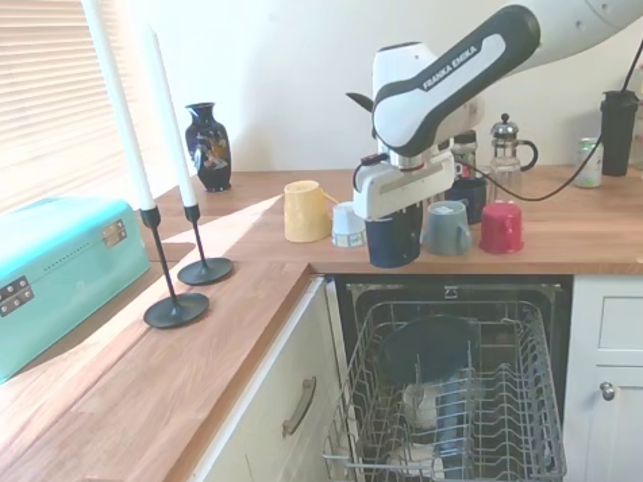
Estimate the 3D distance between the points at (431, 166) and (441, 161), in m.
0.023
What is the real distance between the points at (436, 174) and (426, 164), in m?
0.036
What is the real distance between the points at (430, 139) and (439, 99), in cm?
6.2
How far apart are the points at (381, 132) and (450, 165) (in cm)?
24.1
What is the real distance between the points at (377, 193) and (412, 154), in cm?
13.7
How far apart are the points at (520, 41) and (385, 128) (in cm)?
20.6
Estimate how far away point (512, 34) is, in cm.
57.8
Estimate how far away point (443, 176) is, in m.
0.925
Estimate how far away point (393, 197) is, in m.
0.863
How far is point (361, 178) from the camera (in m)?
0.825
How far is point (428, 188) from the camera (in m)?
0.910
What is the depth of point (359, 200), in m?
0.841
